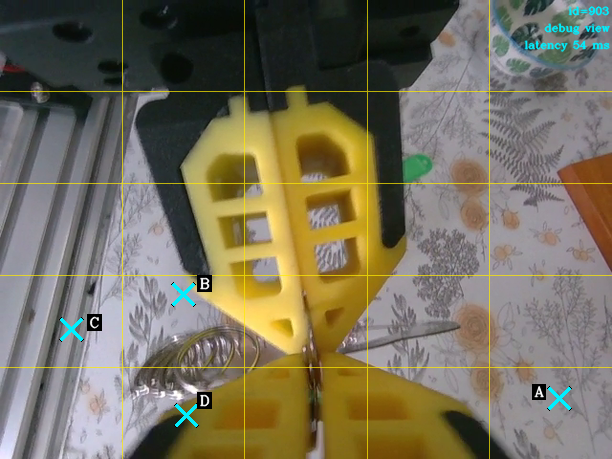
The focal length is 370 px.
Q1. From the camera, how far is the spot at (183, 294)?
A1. 28.8 cm

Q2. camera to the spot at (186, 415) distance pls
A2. 6.4 cm

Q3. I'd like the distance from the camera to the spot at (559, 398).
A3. 31.3 cm

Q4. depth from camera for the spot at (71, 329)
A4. 27.2 cm

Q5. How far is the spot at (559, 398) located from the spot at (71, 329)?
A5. 39.6 cm

